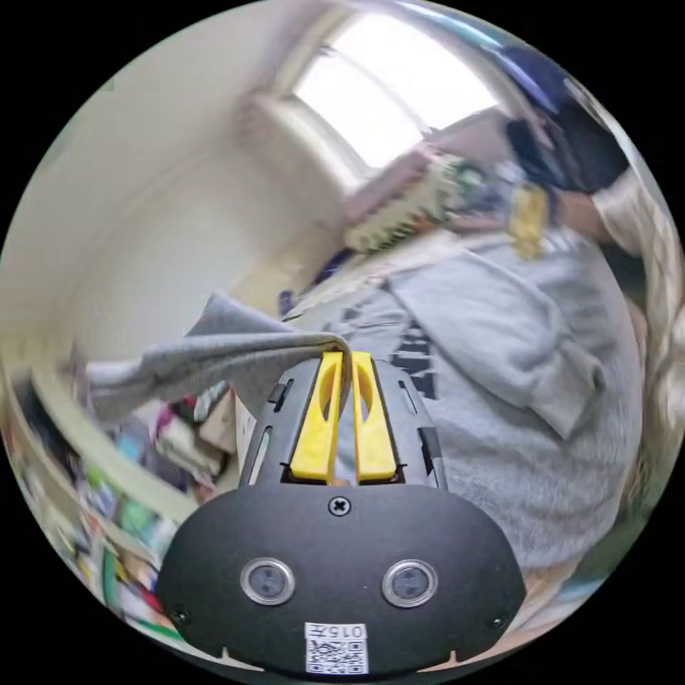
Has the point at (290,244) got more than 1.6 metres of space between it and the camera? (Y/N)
Y
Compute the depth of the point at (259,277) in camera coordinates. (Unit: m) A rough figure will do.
About 3.2 metres from the camera.
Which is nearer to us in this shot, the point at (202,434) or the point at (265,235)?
That's the point at (202,434).
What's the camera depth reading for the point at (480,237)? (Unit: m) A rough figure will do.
Its depth is about 0.9 metres.
